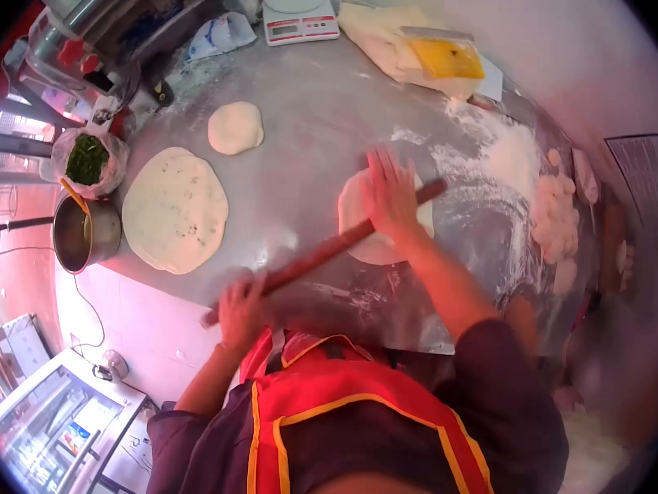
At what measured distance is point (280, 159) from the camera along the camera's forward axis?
1.401 ft

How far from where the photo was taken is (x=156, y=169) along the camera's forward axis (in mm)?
394

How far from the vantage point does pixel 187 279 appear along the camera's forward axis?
0.430 metres

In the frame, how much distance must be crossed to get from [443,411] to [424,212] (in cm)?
38.0

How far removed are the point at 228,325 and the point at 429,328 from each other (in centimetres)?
43.6

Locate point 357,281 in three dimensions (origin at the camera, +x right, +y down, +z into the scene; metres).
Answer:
(0.054, 0.066, 0.486)

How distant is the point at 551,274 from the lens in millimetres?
571

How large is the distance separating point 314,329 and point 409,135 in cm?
44.5

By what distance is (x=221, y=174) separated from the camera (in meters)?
0.417

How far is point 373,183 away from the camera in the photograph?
1.365 ft

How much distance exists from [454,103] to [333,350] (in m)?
0.598

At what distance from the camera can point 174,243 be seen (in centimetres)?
40.8

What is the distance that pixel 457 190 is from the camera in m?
0.490

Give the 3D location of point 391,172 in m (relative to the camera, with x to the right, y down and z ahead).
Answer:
(0.107, -0.128, 0.411)

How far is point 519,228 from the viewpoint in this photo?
0.531m

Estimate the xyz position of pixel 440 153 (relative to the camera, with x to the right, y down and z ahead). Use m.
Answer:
(0.238, -0.200, 0.476)

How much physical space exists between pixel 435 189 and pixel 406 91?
22.3 centimetres
